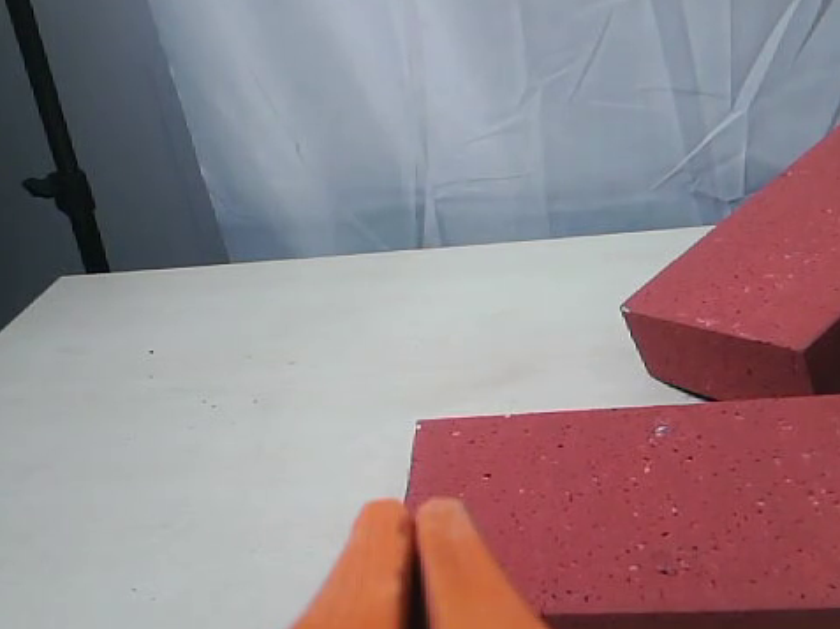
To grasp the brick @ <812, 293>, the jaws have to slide right.
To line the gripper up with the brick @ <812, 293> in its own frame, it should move 191 millimetres to the right and 53 millimetres down.
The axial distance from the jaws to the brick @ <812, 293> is 293 millimetres.
